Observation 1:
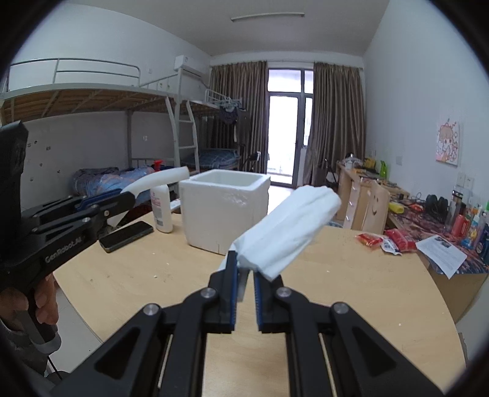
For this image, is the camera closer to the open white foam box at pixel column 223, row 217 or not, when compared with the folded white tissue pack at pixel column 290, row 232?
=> no
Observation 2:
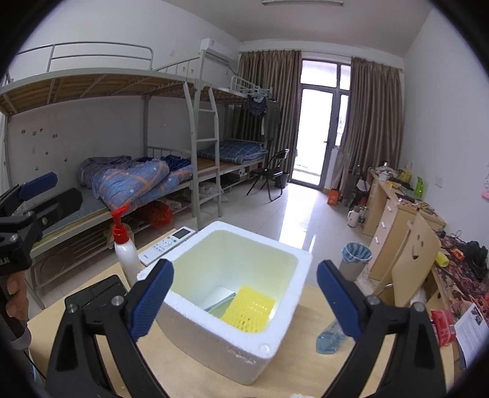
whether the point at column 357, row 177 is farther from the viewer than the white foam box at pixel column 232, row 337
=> yes
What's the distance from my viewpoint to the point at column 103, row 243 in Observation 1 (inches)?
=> around 15.2 in
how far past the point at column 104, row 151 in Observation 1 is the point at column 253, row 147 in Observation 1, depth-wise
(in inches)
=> around 75.0 in
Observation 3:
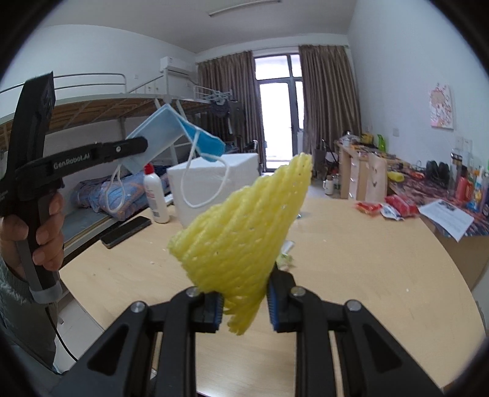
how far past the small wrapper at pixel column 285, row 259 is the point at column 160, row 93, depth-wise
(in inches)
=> around 92.9 in
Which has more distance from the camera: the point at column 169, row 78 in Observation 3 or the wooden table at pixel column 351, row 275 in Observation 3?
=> the point at column 169, row 78 in Observation 3
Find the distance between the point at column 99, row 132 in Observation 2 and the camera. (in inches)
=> around 60.8 in
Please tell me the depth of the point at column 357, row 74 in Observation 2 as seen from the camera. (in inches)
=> around 87.1 in
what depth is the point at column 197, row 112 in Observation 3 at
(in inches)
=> around 134.2 in
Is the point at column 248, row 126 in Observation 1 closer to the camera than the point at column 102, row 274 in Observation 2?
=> no
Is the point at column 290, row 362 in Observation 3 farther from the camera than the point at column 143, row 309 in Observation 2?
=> yes
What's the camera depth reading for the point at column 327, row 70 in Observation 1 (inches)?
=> around 105.6 in
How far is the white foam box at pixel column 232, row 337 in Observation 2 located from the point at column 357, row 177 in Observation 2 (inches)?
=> around 121.2 in
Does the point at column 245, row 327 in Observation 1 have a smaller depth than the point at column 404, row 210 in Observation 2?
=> yes
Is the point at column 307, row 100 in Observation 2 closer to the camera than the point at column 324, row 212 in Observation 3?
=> no
